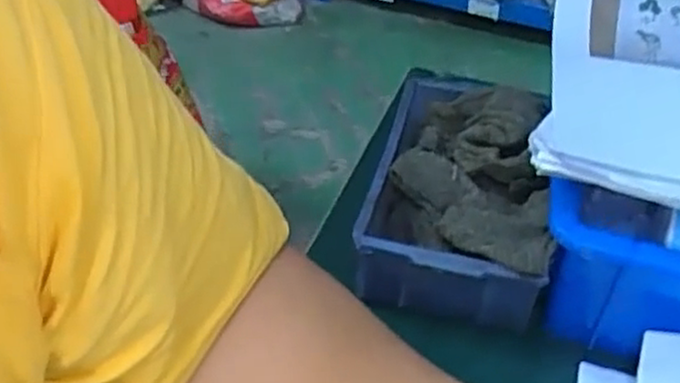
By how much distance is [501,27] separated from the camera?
5.942 ft

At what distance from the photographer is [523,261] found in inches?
12.69

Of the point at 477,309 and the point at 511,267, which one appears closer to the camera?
the point at 511,267

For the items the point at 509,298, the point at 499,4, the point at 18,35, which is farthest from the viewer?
the point at 499,4

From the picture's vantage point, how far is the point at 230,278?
0.262 m

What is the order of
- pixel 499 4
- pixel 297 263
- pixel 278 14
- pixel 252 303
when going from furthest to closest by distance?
pixel 278 14, pixel 499 4, pixel 297 263, pixel 252 303

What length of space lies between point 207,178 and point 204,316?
0.054 meters

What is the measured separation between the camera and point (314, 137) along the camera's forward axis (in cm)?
170.4

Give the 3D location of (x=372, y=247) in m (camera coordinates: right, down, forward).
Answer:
(0.016, 0.027, 0.343)

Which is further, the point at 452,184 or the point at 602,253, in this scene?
the point at 452,184

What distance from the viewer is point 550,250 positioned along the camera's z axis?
31.7 cm

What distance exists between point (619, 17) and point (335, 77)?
1563 millimetres

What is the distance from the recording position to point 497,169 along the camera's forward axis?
1.230ft

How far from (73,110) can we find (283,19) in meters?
1.902

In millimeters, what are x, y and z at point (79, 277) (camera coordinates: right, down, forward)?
(-65, 21, 178)

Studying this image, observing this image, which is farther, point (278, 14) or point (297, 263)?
point (278, 14)

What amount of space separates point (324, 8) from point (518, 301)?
181.7cm

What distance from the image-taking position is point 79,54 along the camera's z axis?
0.178 metres

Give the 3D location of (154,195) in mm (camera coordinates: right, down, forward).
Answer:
(-54, 1, 207)

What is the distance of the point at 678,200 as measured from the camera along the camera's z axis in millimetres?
280

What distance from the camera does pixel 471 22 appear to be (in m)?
1.849

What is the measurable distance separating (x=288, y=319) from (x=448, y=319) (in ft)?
0.378

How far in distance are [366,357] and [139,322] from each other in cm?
10.2
